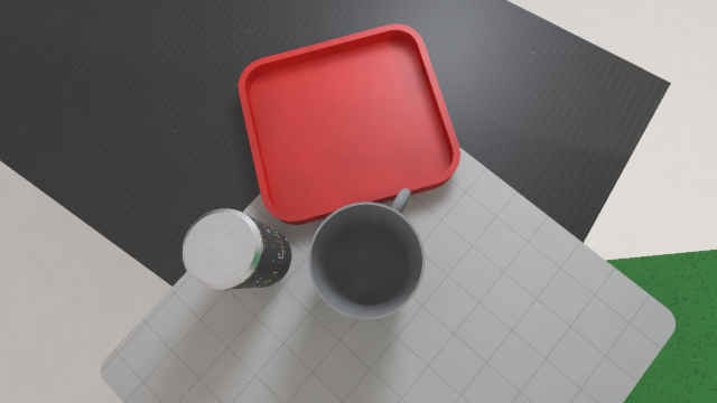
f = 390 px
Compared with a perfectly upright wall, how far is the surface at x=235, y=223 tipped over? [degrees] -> 89 deg
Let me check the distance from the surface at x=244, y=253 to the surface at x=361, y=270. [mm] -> 147 millimetres
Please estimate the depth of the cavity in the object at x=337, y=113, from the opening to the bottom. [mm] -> 18 millimetres
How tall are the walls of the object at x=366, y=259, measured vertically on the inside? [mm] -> 104 millimetres
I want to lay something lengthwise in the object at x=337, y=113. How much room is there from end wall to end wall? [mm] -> 206 millimetres
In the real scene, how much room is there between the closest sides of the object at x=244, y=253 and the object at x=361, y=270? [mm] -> 37 millimetres
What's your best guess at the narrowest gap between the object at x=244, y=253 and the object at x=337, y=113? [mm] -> 12 millimetres
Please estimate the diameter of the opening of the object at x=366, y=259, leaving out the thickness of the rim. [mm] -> 92 millimetres
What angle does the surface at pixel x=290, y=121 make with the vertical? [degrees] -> 90 deg
